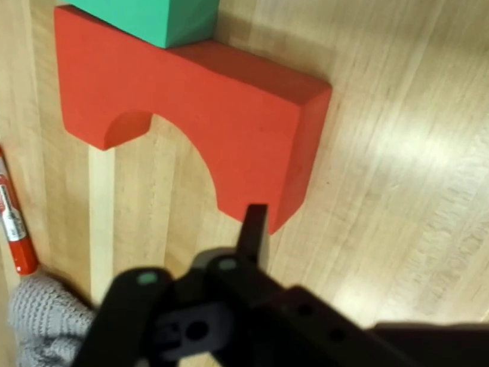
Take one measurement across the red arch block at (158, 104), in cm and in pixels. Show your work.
True span ≈ 15.1 cm
Endpoints: (58, 67), (312, 163)
Span in the image = √((312 - 58)² + (163 - 67)²) = 272 px
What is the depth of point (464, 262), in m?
0.219
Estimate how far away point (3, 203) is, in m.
0.387
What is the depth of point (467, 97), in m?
0.186
